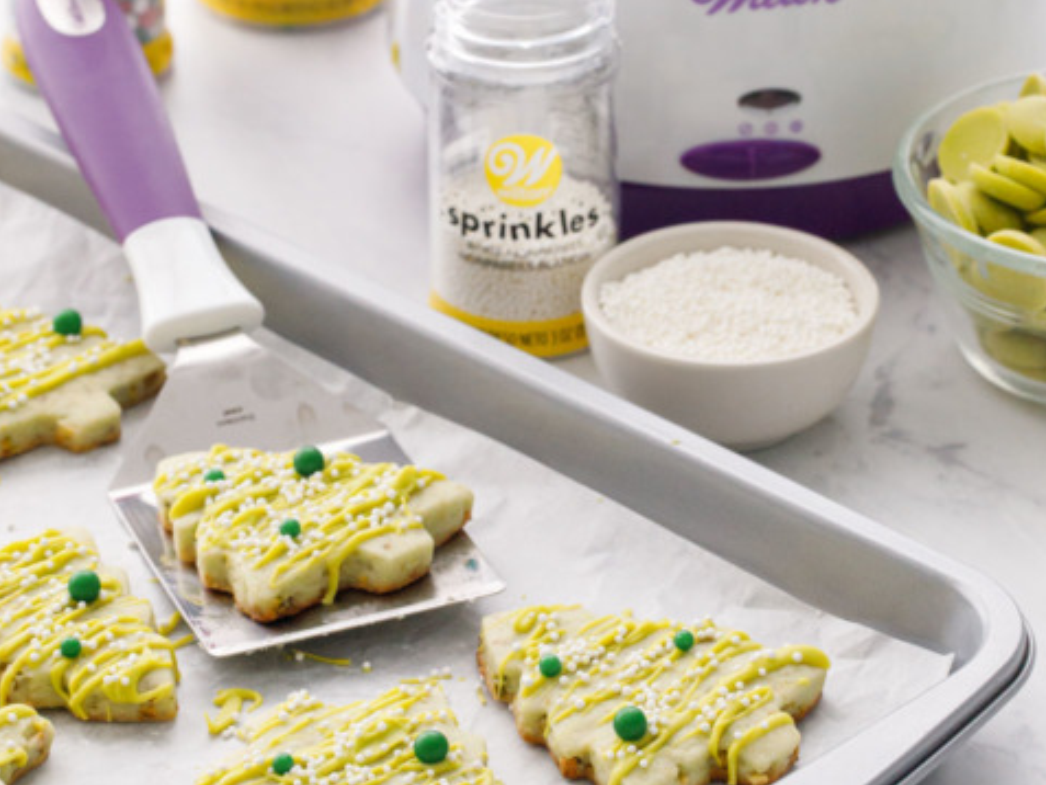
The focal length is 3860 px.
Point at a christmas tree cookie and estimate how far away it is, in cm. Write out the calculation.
Position in the image: (650, 698)
Opposite edges: (479, 663), (794, 729)
Apparent span = √((794 − 479)² + (729 − 663)²) = 322 px
Real span ≈ 7.1 cm
Depth = focal length × real span ÷ apparent span = 3860 × 7.1 ÷ 322 = 85.1 cm
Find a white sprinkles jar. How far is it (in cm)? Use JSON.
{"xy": [520, 145], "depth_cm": 94.7}
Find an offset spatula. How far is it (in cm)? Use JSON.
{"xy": [196, 316], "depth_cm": 95.2}
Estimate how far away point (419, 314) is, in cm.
95.2
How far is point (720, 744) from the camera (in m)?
0.833
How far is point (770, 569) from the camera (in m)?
0.891
